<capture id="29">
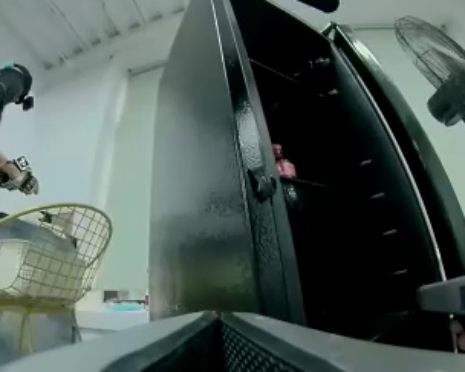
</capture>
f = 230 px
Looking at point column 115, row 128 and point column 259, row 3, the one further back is point column 115, row 128.
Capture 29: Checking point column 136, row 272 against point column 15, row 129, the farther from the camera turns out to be point column 15, row 129.
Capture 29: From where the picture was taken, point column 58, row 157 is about 1.53 m away.
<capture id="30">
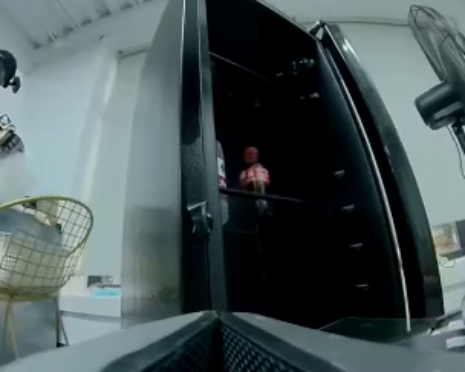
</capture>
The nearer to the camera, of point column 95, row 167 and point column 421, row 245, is point column 421, row 245.
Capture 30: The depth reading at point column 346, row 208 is 0.40 m.
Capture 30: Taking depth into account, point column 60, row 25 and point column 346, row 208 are 2.91 m apart.
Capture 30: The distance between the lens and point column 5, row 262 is 0.42 m.
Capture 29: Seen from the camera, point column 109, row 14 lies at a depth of 1.76 m.
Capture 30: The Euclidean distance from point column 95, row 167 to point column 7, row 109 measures 1.51 m.
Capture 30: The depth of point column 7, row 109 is 1.72 m.
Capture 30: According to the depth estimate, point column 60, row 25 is 1.74 m from the camera.
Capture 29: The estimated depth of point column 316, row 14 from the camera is 1.83 m.
